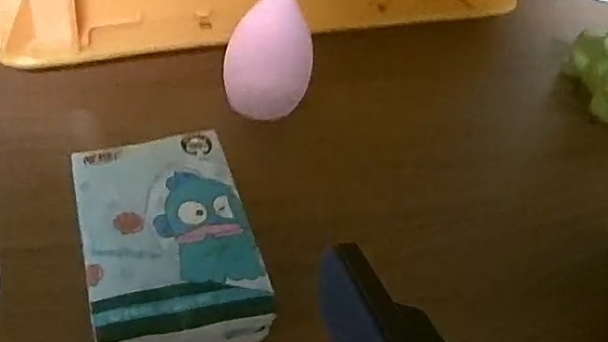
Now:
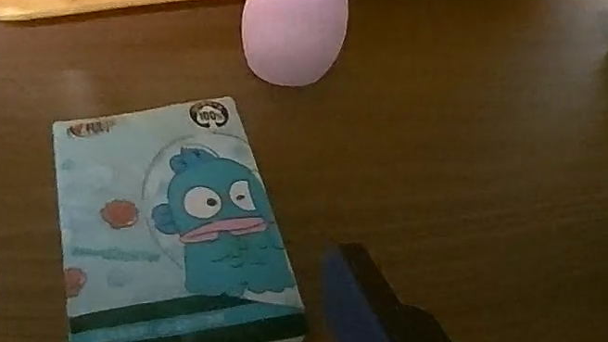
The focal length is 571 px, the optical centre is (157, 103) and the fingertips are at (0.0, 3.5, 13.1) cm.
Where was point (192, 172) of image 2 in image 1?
[183, 190]
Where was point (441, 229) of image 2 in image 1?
[395, 234]
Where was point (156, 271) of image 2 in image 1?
[158, 265]
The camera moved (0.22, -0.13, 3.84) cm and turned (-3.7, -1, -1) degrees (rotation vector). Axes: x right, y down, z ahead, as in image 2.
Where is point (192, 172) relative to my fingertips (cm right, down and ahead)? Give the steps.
Match in image 1: (183, 190)
Lens distortion: small
With the camera's turn undone = (183, 190) rotated by (3.7, 1, 1) degrees = (192, 153)
Parallax in y = 153 - 172 = -19 px
Pixels from centre = 153 - 103 = 50 px
Depth = (focal length * move down - pixels from centre * move ahead) / parallax = (571 * (-0.13) - 50 * 3.84) / (-19) = (-74.23 - 192) / (-19) = -266.23 / (-19) = 14.0 cm
Right of the camera = (x - centre x) * depth / focal length = (192 - 157) * 14.0 / 571 = 0.9 cm
Down from the camera = (y - centre y) * depth / focal length = (172 - 103) * 14.0 / 571 = 1.7 cm
Offset = (right, down, depth) - fingertips = (0.9, 1.7, 14.0) - (0.0, 3.5, 13.1) = (0.9, -1.8, 0.9) cm
Between the fingers? maybe
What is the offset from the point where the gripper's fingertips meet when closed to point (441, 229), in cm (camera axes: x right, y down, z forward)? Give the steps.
Match in image 1: (395, 234)
Lens distortion: too large to triangulate
Depth by eye: about 15.8 cm
Right of the camera: about 8.8 cm
Down from the camera: about 3.9 cm
Offset = (right, down, depth) - fingertips = (8.8, 3.9, 15.8) - (0.0, 3.5, 13.1) = (8.8, 0.4, 2.7) cm
Between the fingers? no
